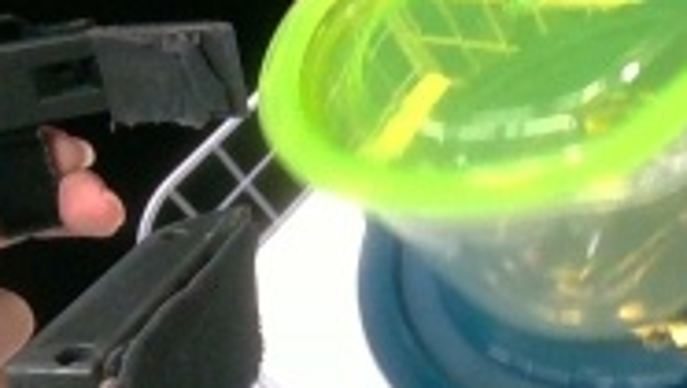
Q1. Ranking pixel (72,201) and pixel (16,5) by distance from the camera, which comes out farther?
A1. Pixel (16,5)

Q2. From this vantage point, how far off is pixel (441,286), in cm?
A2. 18.9 centimeters

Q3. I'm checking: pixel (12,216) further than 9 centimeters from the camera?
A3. Yep

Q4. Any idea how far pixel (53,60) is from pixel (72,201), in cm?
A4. 3.7 centimeters

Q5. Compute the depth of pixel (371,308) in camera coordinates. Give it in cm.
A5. 19.5 centimeters

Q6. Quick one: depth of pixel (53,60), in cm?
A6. 21.1 centimeters

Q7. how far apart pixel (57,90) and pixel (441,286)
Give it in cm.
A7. 10.8 centimeters

